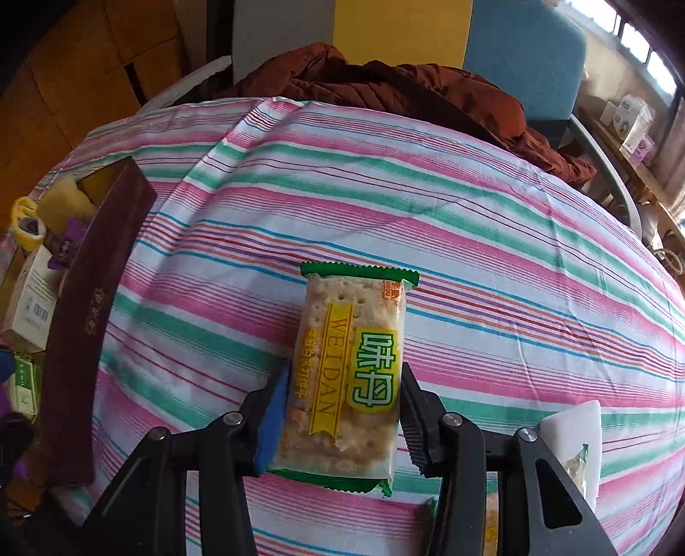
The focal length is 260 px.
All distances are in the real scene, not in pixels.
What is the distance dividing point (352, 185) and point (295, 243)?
69 millimetres

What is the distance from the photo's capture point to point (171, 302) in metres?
0.15

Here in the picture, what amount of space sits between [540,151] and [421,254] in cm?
34.8

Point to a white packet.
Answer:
[573,431]

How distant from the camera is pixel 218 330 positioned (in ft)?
0.47

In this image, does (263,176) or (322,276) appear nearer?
(322,276)

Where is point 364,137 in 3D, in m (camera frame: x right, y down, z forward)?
(0.023, -0.162, 0.226)

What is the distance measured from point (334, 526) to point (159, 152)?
407 millimetres

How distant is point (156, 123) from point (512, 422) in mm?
583

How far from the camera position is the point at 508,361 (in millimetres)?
141

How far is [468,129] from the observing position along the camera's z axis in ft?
0.89

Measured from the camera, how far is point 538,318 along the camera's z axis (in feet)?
0.50

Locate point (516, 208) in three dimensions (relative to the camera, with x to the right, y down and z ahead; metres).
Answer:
(0.162, -0.085, 0.194)

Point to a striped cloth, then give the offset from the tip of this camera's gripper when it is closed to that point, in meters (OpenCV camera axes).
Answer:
(470,240), offset (0.096, -0.081, 0.047)

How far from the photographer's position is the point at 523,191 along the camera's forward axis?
0.20 metres

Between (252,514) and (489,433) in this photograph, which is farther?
(252,514)

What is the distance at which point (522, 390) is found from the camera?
0.435ft

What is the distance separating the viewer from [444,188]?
19.8 centimetres

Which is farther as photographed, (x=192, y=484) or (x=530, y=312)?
(x=530, y=312)
